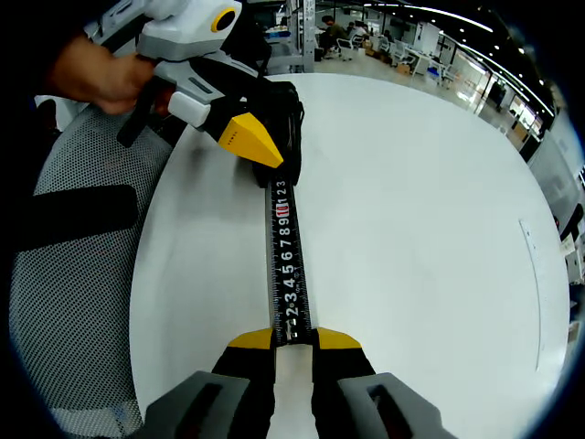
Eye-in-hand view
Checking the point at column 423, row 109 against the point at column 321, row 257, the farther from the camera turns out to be the point at column 423, row 109.
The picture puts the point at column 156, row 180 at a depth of 9 inches.
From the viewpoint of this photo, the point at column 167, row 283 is 6 inches away.
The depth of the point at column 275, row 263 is 5 inches.
